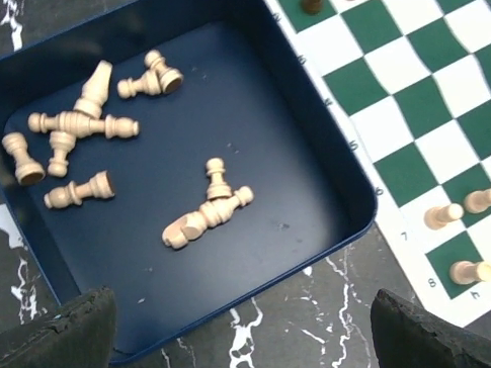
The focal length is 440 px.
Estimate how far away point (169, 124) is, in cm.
29.9
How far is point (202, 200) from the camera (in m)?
0.295
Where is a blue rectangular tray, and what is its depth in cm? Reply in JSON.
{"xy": [243, 115], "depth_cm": 30.5}
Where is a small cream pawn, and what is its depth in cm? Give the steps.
Location: (68, 195)
Edges: (44, 203), (111, 182)
Size in pixels = sqrt((111 - 44)^2 + (203 - 182)^2) = 70 px
Physical size: about 4.4 cm
Distance = focal length * physical size / size in pixels = 440 * 4.4 / 70 = 27.7 cm
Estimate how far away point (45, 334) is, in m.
0.098
